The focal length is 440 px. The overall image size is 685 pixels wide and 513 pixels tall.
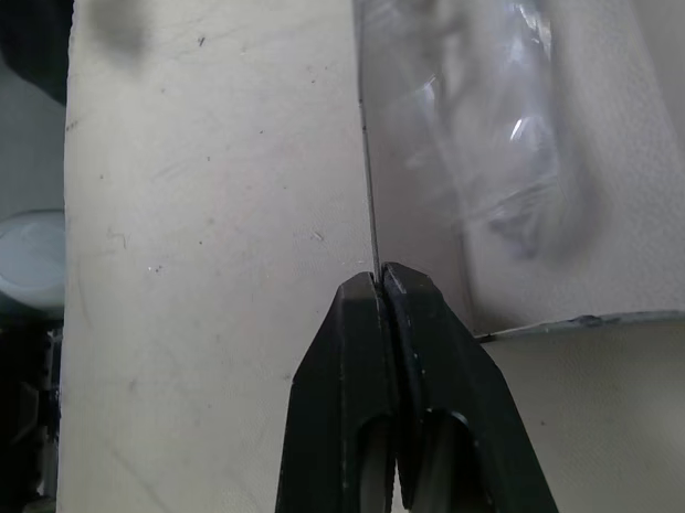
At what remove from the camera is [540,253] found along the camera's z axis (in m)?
0.100

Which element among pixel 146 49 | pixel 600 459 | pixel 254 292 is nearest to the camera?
pixel 600 459

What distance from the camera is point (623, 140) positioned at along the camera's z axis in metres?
0.097

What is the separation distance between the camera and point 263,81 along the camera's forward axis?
5.46 inches

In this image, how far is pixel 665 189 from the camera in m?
0.091

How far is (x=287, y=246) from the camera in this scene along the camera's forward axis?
0.118m

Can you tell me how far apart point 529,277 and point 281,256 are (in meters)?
0.062

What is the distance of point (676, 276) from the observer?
8.6cm

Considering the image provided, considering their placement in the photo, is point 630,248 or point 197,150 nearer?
point 630,248

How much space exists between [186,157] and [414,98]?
75mm

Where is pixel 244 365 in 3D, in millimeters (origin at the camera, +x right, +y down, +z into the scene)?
(-25, 28, 112)

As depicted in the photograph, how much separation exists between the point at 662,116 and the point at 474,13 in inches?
2.17

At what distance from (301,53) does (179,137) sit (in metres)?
0.049

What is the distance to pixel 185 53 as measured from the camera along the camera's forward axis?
0.156 meters

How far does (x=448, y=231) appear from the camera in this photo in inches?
4.30

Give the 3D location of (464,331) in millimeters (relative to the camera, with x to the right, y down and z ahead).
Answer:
(20, 12, 71)

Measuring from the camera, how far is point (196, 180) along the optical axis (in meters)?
0.136

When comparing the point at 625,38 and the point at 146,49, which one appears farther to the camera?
the point at 146,49

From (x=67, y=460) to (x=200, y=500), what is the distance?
0.045m

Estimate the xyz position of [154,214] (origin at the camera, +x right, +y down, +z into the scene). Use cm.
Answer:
(-6.0, -1.3, 13.7)

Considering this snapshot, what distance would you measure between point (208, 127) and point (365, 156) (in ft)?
0.188

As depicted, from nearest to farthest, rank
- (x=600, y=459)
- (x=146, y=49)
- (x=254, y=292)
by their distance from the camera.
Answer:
(x=600, y=459), (x=254, y=292), (x=146, y=49)
